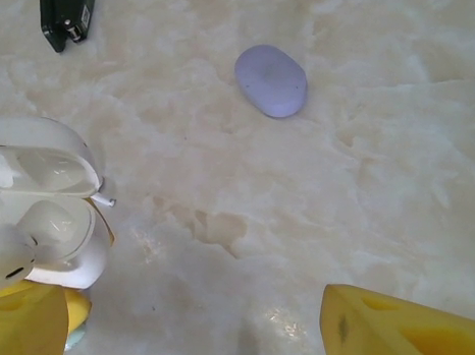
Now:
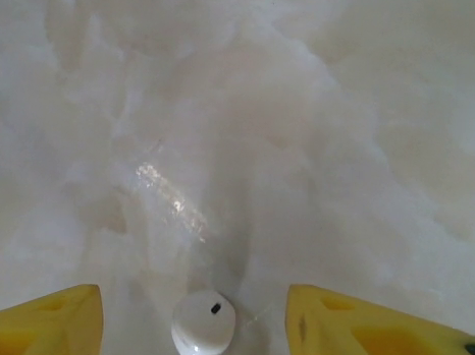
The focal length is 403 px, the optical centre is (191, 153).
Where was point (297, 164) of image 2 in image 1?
[114, 131]
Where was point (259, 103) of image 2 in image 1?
[100, 118]
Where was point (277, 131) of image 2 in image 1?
[107, 124]
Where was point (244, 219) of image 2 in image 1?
[102, 152]
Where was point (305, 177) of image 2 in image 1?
[117, 133]
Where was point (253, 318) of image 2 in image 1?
[109, 179]
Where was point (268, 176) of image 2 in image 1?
[107, 138]
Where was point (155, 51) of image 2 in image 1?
[66, 114]
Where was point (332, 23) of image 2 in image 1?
[118, 86]
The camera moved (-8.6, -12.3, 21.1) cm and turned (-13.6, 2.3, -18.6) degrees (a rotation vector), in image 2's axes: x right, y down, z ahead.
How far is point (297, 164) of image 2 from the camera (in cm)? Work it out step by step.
Same point in image 1: (114, 131)
Lens distortion: small
With the camera's turn undone = (114, 131) rotated by (13.6, -2.3, 18.6) degrees = (121, 5)
Shift in x = 121 − 297 = -176 px
Pixels from centre = 121 − 191 = -70 px
Depth = (focal length × move right − pixels from centre × move ahead) / shift = (403 × (-8.6) − (-70) × 21.1) / (-176) = (-3465.8 − (-1477)) / (-176) = -1988.8 / (-176) = 11.3 cm
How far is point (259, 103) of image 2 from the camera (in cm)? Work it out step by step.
Same point in image 1: (100, 118)
Lens distortion: small
With the camera's turn undone = (100, 118) rotated by (13.6, -2.3, 18.6) degrees = (110, -14)
Shift in x = 110 − 259 = -149 px
Pixels from centre = 110 − 191 = -81 px
Depth = (focal length × move right − pixels from centre × move ahead) / shift = (403 × (-8.6) − (-81) × 21.1) / (-149) = (-3465.8 − (-1709.1)) / (-149) = -1756.7 / (-149) = 11.8 cm
